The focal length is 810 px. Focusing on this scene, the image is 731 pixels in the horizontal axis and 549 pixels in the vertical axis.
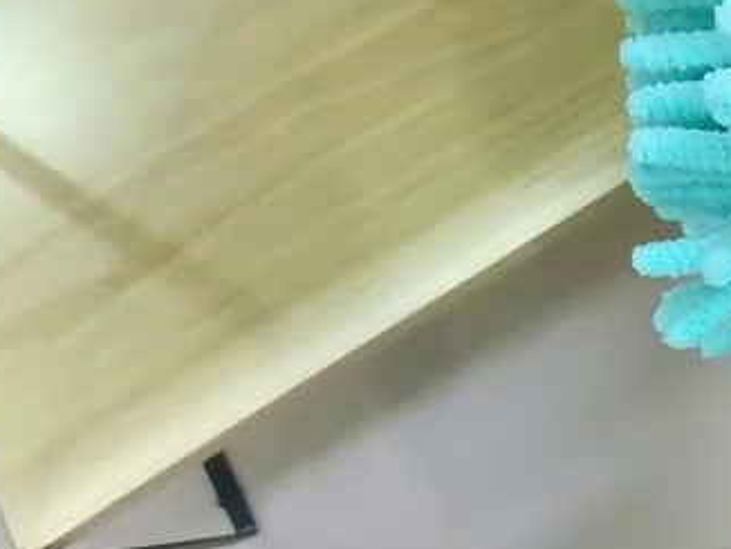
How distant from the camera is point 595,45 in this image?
0.21 m

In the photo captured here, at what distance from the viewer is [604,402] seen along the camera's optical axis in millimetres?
336

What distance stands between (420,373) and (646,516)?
11.6 cm

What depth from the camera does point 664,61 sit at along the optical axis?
0.14 metres

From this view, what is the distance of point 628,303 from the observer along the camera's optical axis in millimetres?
348

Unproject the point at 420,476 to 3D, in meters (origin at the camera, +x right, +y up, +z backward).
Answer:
(0.022, -0.084, -0.331)

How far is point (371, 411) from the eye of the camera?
34.0 cm

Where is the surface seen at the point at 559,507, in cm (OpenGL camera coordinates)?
(8.1, -9.9, -32.5)

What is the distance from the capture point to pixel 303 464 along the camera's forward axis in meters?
0.34

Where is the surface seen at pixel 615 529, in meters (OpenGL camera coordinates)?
(0.105, -0.109, -0.320)

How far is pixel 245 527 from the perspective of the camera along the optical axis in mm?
329

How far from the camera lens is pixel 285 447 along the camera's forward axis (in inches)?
13.29

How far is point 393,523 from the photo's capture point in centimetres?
32.6
